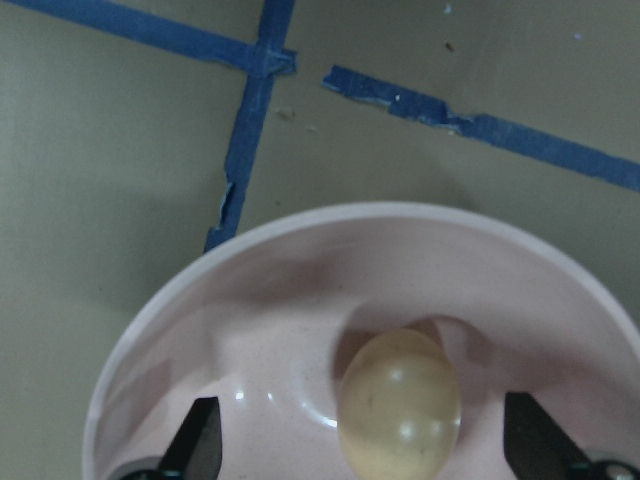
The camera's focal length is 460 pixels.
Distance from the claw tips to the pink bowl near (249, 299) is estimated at 2 inches.
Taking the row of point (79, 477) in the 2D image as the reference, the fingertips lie above it.
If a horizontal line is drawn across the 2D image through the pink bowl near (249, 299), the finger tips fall below it.
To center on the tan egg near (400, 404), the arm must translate right.
